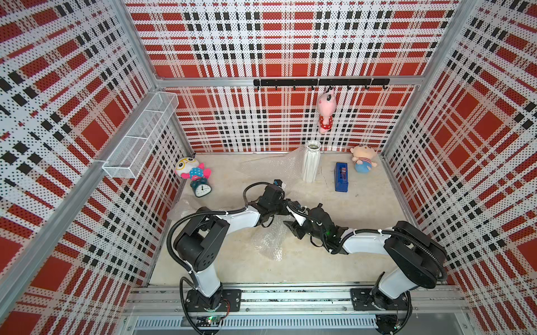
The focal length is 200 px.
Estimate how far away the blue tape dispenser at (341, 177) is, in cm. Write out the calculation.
Opposite edges: (341, 163), (341, 191)
Actual size ≈ 15.4 cm
Size in pixels = 191 - 163 = 28 px
Depth = focal length × actual size / size in pixels = 200 × 15.4 / 28 = 110.0 cm
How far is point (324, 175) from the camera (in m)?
1.132
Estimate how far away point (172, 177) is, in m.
1.078
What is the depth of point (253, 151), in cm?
128.9
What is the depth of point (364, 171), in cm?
111.7
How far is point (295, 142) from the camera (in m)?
1.258
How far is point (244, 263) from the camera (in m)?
0.848
